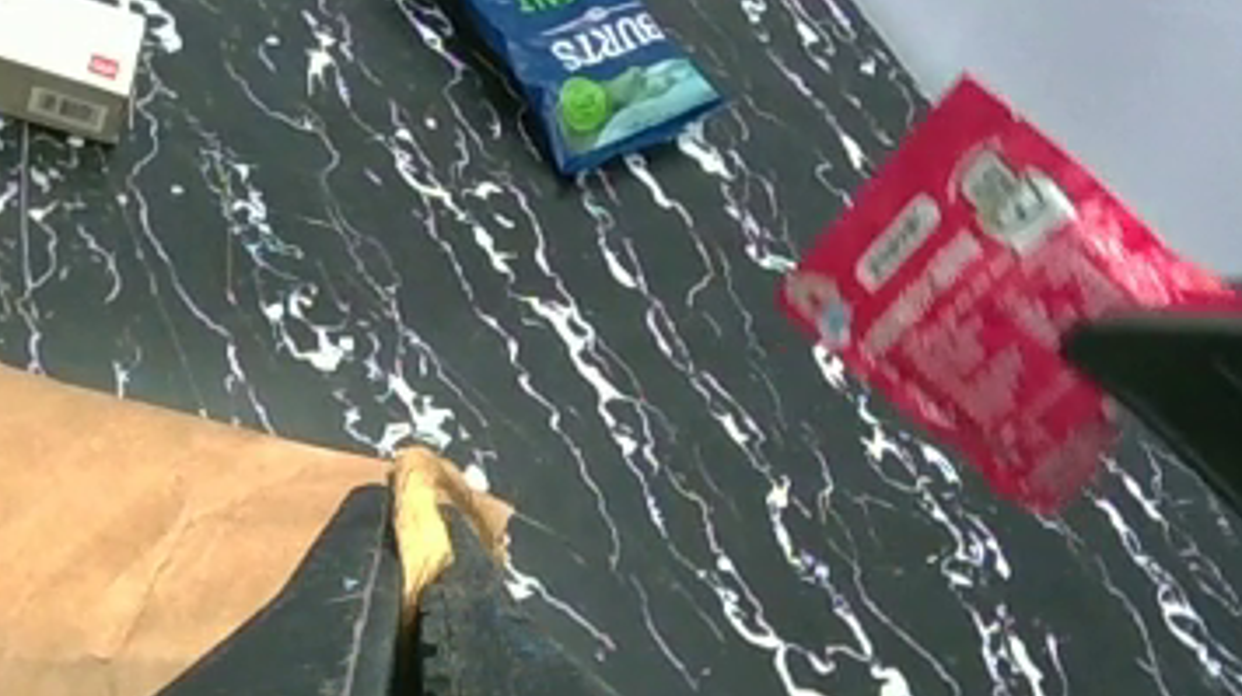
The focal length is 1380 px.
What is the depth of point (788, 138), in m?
0.828
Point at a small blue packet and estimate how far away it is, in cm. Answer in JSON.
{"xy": [610, 85], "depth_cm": 74.1}
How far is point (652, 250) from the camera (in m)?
0.714
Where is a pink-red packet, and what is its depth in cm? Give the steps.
Position in the image: (977, 243)
Edges: (913, 414), (1101, 189)
Apparent size = √((1101 - 913)² + (414 - 189)²) = 293 px
True size ≈ 8.1 cm
Distance from the camera = focal length · true size / apparent size = 1380 · 8.1 / 293 = 38.2 cm
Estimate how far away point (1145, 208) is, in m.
0.860
